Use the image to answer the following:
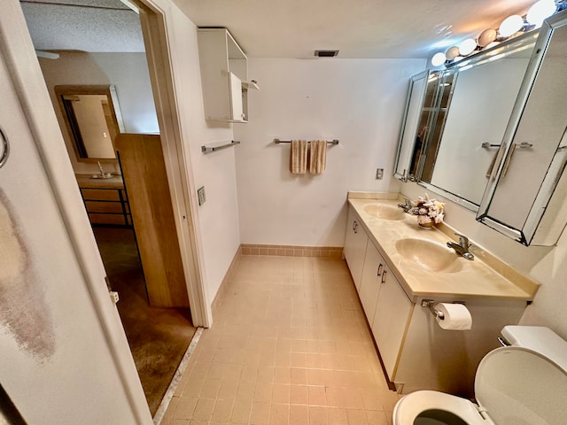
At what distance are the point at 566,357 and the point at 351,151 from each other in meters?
2.05

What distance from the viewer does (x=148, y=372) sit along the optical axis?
1528mm

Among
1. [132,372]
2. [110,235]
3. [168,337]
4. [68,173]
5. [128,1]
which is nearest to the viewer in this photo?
[68,173]

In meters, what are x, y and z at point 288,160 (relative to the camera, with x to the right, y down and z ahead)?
(0.06, -0.59, 2.52)

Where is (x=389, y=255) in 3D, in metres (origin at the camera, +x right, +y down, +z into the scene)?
(0.70, 0.28, 1.45)

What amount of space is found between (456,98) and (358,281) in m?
1.73

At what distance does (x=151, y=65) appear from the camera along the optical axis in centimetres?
124

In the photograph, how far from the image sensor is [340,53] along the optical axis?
6.66 feet

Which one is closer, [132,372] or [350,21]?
[132,372]

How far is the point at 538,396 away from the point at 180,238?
193 cm

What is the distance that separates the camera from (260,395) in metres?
1.41

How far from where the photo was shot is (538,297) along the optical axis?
1090mm

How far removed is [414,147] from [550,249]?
1.37m

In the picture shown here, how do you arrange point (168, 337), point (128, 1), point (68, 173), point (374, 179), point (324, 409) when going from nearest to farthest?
point (68, 173) < point (128, 1) < point (324, 409) < point (168, 337) < point (374, 179)

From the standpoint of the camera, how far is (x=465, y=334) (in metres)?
1.21

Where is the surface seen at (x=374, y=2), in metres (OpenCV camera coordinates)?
(0.49, -1.14, 1.19)

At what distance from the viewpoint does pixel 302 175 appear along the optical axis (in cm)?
258

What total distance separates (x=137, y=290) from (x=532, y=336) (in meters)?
2.90

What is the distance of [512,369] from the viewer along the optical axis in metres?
0.91

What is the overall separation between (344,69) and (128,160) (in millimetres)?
2101

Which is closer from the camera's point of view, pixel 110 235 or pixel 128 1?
pixel 128 1

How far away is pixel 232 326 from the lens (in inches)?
74.2

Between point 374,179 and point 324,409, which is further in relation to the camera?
point 374,179
